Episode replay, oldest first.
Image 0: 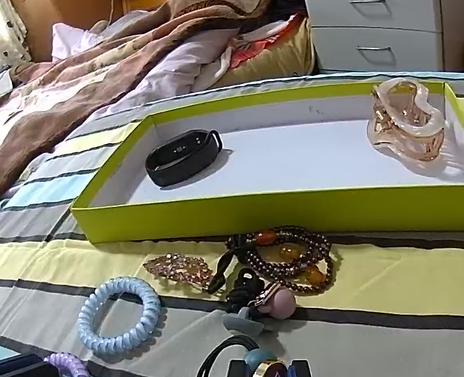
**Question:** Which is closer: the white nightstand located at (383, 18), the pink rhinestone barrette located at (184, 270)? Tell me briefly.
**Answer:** The pink rhinestone barrette, it seems.

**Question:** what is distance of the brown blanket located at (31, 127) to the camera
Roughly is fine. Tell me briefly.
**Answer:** The brown blanket located at (31, 127) sits about 0.81 meters away.

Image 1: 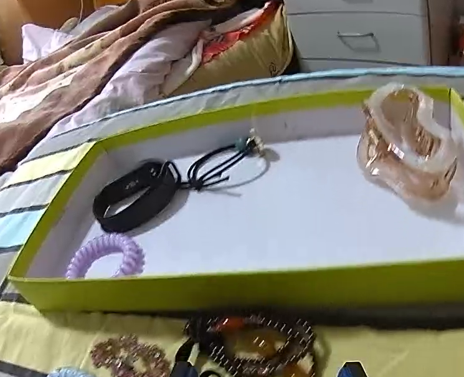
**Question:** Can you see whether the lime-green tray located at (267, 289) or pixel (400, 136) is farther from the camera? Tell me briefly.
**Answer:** Pixel (400, 136) is further.

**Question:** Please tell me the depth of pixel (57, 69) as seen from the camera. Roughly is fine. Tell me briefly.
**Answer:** 1.23 meters.

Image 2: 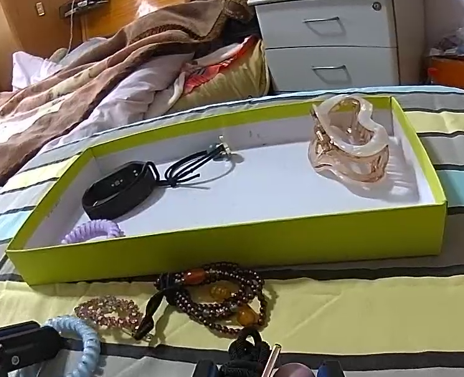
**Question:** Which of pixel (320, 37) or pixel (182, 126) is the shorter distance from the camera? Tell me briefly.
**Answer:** Pixel (182, 126) is closer to the camera.

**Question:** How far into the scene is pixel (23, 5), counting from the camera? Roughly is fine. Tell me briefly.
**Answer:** It's 1.84 meters away.

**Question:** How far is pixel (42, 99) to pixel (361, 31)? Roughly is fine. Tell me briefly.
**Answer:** roughly 1.09 meters

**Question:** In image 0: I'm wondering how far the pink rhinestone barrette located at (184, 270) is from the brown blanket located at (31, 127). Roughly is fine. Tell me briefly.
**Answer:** The distance is about 0.76 meters.

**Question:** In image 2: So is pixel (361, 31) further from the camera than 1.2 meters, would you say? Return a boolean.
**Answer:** false

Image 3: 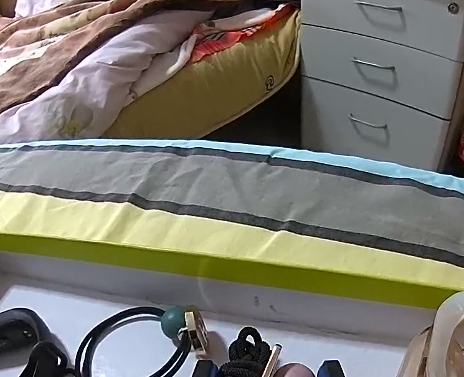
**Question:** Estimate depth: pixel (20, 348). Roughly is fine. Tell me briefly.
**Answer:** Around 0.15 meters.

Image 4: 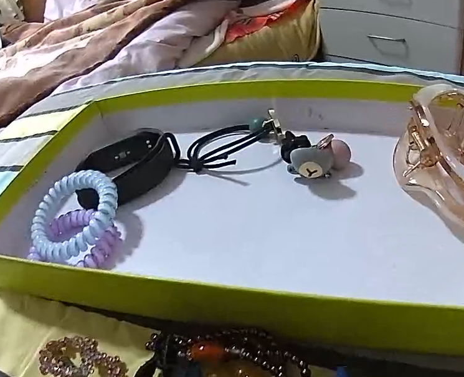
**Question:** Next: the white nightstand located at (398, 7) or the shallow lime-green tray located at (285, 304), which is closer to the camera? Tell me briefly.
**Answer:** The shallow lime-green tray sits closer.

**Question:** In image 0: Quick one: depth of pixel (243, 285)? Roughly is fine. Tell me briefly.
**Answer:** Its depth is about 0.19 meters.

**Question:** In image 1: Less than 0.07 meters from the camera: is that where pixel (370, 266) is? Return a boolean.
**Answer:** false

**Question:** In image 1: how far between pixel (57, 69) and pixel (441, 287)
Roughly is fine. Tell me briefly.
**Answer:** Around 1.39 meters.

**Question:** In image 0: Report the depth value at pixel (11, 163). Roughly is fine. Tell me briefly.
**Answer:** The camera is 0.68 meters from pixel (11, 163).

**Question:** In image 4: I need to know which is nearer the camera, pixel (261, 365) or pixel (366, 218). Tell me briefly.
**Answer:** I'd say pixel (261, 365).

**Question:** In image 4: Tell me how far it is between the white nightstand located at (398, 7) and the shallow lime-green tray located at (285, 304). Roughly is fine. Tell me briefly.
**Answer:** Roughly 0.91 meters.

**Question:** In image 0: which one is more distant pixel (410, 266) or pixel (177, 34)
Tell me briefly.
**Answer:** I think pixel (177, 34).

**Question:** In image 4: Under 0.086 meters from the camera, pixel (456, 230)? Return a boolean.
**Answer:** false

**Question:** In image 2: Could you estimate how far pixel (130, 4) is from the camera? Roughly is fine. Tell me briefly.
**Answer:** Estimated at 1.85 meters.

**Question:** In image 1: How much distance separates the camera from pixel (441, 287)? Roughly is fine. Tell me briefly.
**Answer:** 0.14 meters, roughly.

